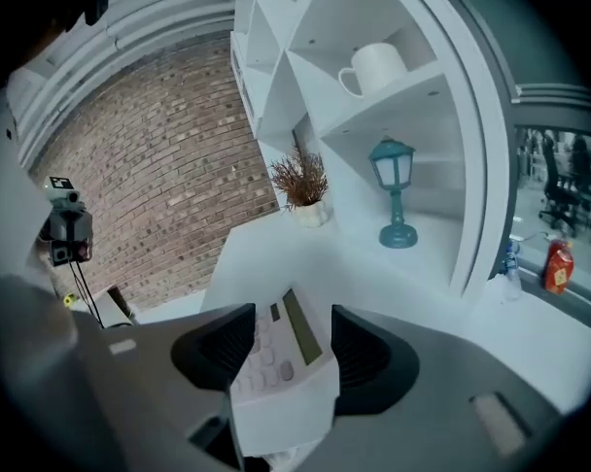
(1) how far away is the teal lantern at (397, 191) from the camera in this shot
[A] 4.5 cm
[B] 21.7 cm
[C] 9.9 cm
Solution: [B] 21.7 cm
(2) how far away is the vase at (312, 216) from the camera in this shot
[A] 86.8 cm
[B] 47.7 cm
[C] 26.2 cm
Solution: [B] 47.7 cm
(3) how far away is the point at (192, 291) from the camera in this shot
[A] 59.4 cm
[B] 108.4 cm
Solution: [B] 108.4 cm
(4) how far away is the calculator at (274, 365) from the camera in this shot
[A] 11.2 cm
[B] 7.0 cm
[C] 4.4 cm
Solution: [A] 11.2 cm
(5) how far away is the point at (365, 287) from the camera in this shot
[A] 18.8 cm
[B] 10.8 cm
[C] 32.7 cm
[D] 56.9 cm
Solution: [A] 18.8 cm
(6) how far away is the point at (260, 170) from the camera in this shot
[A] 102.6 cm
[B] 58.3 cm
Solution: [A] 102.6 cm
